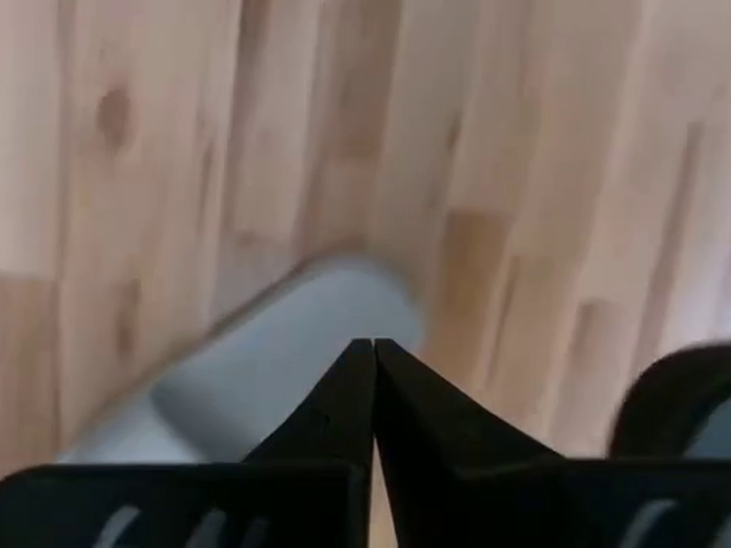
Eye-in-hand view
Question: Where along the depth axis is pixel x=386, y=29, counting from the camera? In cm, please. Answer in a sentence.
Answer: Pixel x=386, y=29 is at a depth of 27.2 centimetres.

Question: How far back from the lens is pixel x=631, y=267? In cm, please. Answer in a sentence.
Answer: Pixel x=631, y=267 is at a depth of 31.0 centimetres.

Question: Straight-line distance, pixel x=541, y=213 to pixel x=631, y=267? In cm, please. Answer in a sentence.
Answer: As the crow flies, pixel x=541, y=213 to pixel x=631, y=267 is 6.7 centimetres.

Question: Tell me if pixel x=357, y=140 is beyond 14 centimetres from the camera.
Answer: Yes

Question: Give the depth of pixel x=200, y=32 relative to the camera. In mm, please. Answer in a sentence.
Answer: From the lens, pixel x=200, y=32 is about 262 millimetres away.

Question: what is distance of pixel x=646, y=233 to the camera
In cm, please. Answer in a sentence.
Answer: Along the camera's viewing axis, pixel x=646, y=233 is 30.7 centimetres out.

